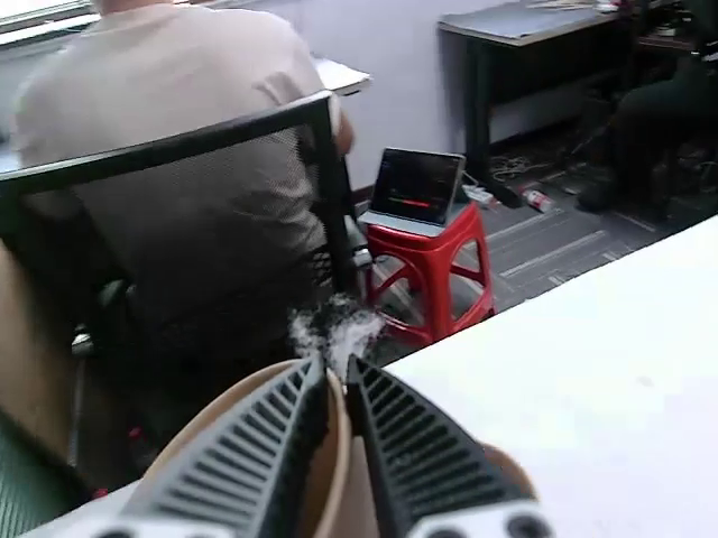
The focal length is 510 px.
distance from camera to the red stool at pixel (x=432, y=263) (metres): 1.3
camera depth of the laptop at pixel (x=416, y=192) (metres): 1.4
estimated depth of pixel (x=263, y=202) (metres): 0.7
distance from pixel (x=263, y=202) to the red stool at pixel (x=432, y=263) (metres): 0.7
pixel (x=471, y=107) z distance from camera (metres): 2.2
3D dist pixel (x=406, y=64) to the laptop at pixel (x=416, y=192) (metres): 0.9
measured distance pixel (x=385, y=169) to pixel (x=471, y=107) (metres): 1.0
depth of pixel (x=481, y=196) (metres): 2.3
